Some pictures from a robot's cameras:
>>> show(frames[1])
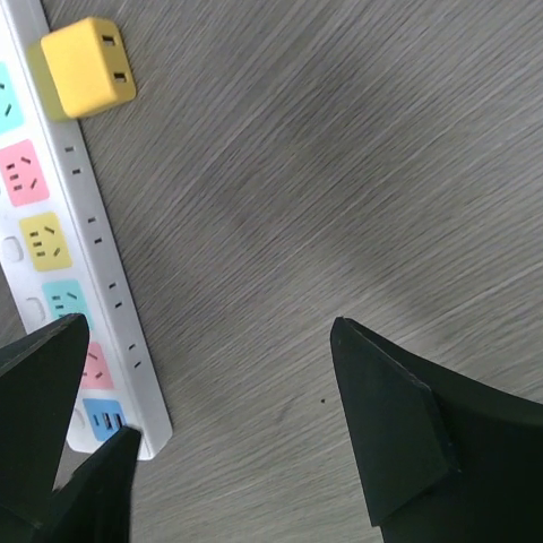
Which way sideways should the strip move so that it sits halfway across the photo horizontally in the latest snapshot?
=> right
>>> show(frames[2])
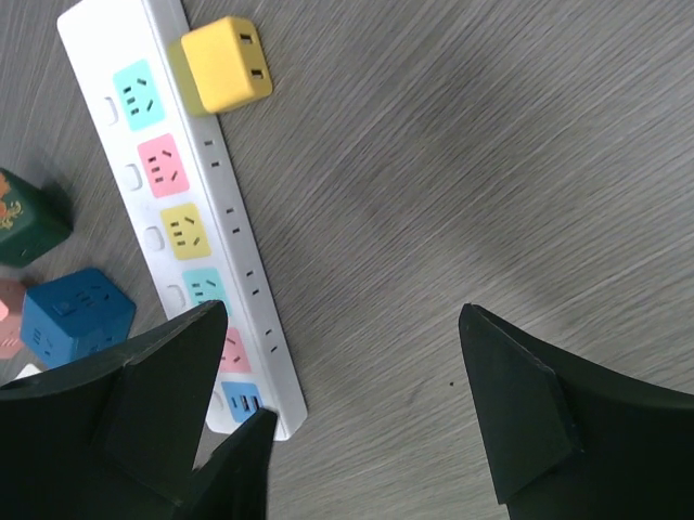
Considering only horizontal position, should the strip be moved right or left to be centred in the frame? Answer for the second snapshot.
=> right
